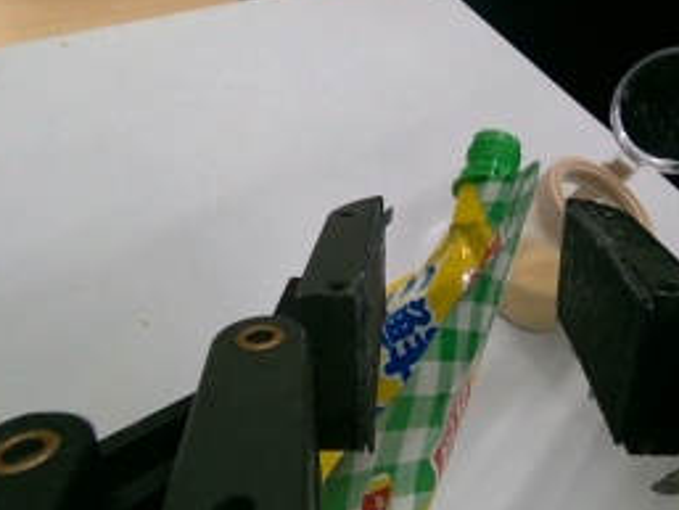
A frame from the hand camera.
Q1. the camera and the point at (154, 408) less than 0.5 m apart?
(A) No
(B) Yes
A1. B

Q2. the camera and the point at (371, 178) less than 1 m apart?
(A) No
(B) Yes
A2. B

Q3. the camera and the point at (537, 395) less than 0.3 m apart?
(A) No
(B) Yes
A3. A

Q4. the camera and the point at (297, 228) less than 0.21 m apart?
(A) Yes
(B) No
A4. B

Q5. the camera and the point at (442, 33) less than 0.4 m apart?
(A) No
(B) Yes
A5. A

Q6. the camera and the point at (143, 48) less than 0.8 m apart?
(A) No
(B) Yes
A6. B

